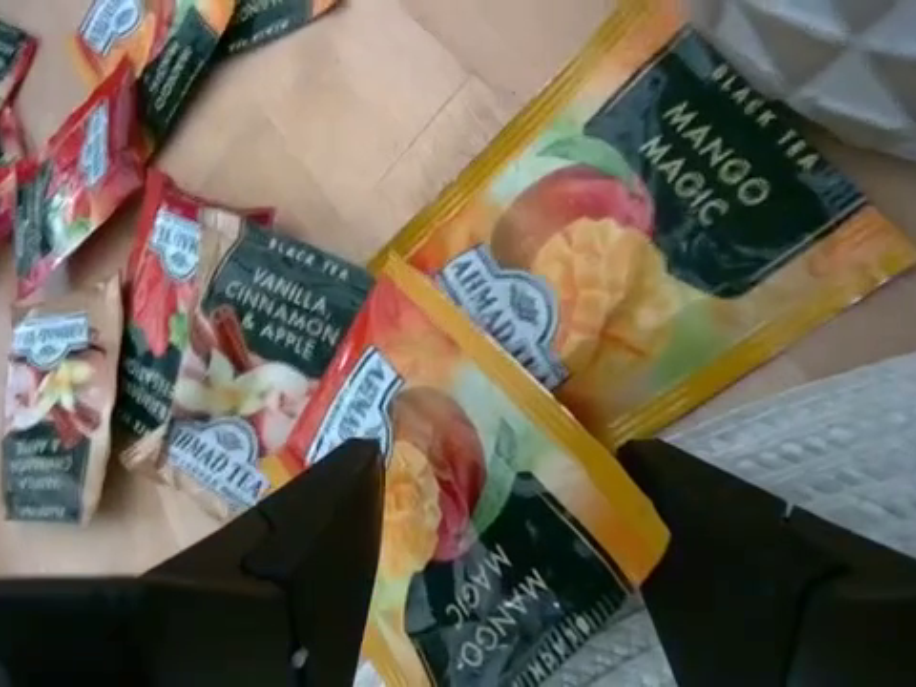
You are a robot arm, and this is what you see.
For alignment with the tea sachets seen at (399,382), is a rightward move of the end effector required? True or false?

False

How far above or below the gripper's pointing line does the tea sachets seen at (399,382) sit in the in-hand camera, in cm?

Nudge it 0.7 cm up.

The tea sachets seen at (399,382) — how far ahead of the fingertips along the approach axis, in cm?

Roughly 1.4 cm.

